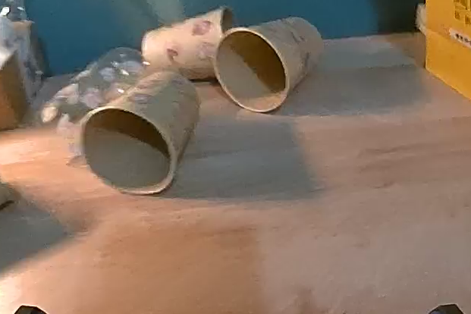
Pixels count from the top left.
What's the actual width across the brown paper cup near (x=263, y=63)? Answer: 3.6 inches
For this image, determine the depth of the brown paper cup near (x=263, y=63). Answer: 15.9 inches
